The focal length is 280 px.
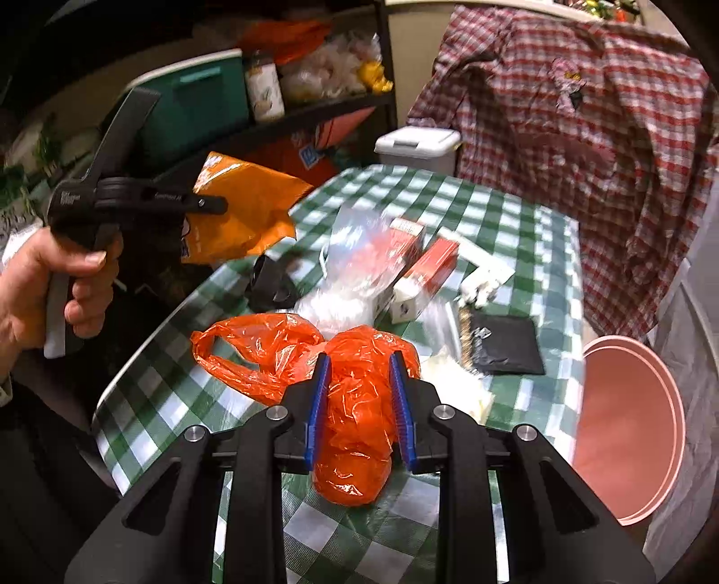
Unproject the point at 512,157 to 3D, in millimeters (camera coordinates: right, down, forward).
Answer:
(447, -403, 645)

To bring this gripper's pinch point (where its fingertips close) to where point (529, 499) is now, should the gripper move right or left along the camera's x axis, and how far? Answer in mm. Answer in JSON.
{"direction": "right", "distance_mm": 40}

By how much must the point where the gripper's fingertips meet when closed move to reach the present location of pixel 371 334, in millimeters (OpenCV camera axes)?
(5, -15, 19)

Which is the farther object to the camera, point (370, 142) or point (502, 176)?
point (370, 142)

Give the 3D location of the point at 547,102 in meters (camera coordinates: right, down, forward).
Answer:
(0.474, -0.484, 0.443)

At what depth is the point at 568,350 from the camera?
0.215 metres

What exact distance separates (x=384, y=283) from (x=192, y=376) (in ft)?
0.716

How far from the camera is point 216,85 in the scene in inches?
12.27

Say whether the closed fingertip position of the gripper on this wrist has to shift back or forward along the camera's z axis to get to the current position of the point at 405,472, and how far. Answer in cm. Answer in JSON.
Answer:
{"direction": "forward", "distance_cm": 4.1}

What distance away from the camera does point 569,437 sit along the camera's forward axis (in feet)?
0.524

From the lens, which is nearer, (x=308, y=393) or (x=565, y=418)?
(x=308, y=393)

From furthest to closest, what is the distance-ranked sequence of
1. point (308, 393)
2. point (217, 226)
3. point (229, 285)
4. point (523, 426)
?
point (229, 285) → point (217, 226) → point (308, 393) → point (523, 426)

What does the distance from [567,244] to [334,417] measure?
1.401 feet

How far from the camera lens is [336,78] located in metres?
0.623

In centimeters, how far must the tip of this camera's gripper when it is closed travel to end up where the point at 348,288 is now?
10.2

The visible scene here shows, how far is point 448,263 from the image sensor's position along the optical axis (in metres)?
0.297

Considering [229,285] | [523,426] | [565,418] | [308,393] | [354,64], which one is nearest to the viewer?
[523,426]

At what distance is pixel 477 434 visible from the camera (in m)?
0.066

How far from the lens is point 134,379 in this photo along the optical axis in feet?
0.783

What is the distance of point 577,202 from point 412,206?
47.3 centimetres

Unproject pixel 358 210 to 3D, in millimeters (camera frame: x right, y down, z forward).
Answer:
(0, -66, 210)

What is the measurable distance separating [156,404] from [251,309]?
16.0 centimetres

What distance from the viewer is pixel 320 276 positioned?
0.332 m

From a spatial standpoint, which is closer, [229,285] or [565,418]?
[565,418]

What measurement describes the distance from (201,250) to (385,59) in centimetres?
82.7

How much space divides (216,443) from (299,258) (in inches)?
12.19

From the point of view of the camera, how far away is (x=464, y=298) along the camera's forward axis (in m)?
0.278
